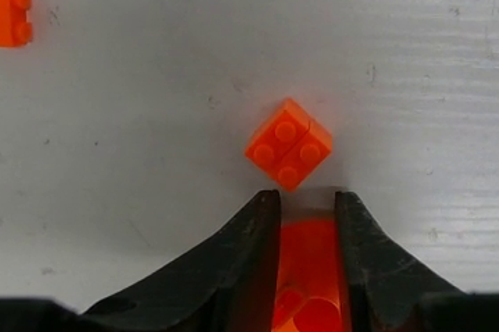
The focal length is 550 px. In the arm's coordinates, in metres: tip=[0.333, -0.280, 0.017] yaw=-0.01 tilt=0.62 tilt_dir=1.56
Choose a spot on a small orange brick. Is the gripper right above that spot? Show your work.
Small orange brick: pixel (285, 128)
Where the gripper would land: (303, 201)
Offset right in the image ≈ -0.003 m
Offset up in the image ≈ 0.024 m
Image right, in the arm's axes = (cos(yaw), sin(yaw)) = (cos(-0.01), sin(-0.01)) = (1.000, -0.010)
Image up, in the arm's axes = (-sin(yaw), cos(yaw)) = (0.010, 1.000)
Move = offset right × image right + offset up × image up = -0.003 × (1.000, -0.010) + 0.024 × (0.010, 1.000) = (-0.003, 0.024) m
New position = tip + move = (0.333, -0.280) + (-0.003, 0.024) = (0.330, -0.256) m
Distance to move = √((-0.003)² + 0.024²) = 0.024 m
Lined up (within 0.02 m)? 0.024 ≥ 0.02, so no
